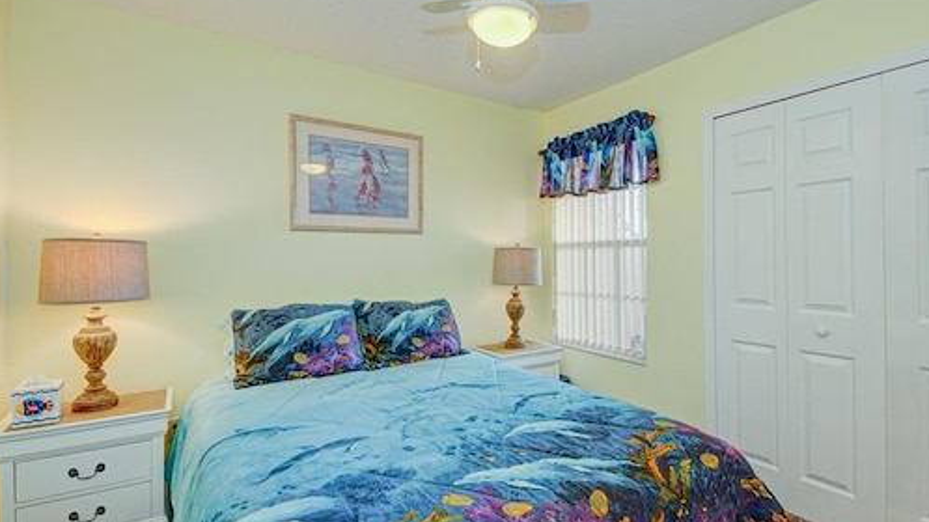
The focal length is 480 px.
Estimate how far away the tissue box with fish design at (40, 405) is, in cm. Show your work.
Edges: (10, 401), (62, 401)
True size ≈ 21.0 cm
Size in pixels = 62 − 10 = 52 px
Depth = focal length × true size ÷ size in pixels = 480 × 21.0 ÷ 52 = 193.8 cm
